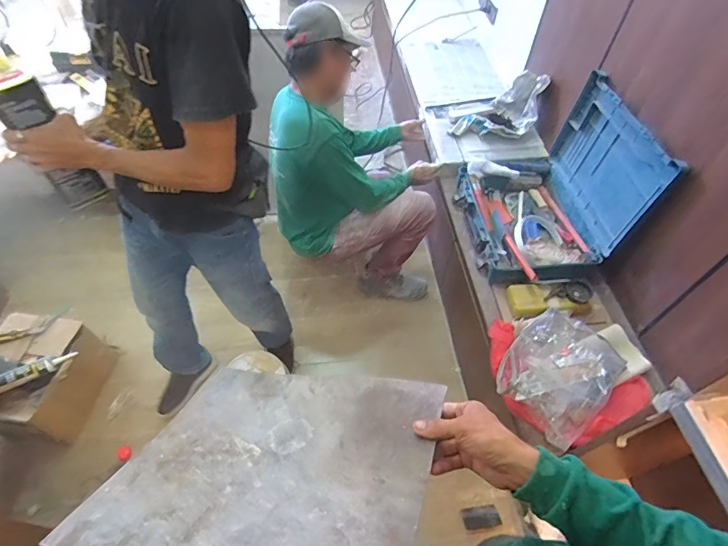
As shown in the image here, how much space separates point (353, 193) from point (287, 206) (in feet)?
0.764

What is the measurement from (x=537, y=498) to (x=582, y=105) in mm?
1339

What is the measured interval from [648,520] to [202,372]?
1381 mm

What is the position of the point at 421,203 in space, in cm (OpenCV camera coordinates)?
(19.1, -23.2, 142.7)

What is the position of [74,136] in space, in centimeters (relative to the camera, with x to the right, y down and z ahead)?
(-50.9, -23.9, 72.3)

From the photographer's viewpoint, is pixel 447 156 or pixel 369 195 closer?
pixel 369 195

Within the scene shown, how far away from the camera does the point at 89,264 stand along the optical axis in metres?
1.720

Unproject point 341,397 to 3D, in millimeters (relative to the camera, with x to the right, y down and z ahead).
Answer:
(-33, 178, 603)

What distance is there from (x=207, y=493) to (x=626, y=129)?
1390 mm

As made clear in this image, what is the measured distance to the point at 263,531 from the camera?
0.431 metres

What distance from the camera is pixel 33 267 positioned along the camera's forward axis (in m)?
1.908

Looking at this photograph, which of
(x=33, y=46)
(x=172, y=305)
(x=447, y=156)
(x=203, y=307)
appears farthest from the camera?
(x=33, y=46)

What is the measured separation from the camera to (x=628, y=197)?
1.256m

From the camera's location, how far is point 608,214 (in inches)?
53.03

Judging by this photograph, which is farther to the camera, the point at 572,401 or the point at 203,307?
the point at 203,307

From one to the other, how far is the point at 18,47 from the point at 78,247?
0.989 metres

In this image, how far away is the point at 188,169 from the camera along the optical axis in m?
0.703

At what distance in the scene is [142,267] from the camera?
1.052 metres

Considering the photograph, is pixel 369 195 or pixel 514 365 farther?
pixel 369 195

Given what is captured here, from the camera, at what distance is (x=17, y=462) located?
1446 mm

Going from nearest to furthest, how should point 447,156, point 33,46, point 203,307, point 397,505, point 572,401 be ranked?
point 397,505 < point 572,401 < point 203,307 < point 447,156 < point 33,46

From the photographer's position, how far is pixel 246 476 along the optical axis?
508 millimetres

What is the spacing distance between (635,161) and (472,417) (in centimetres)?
108.2
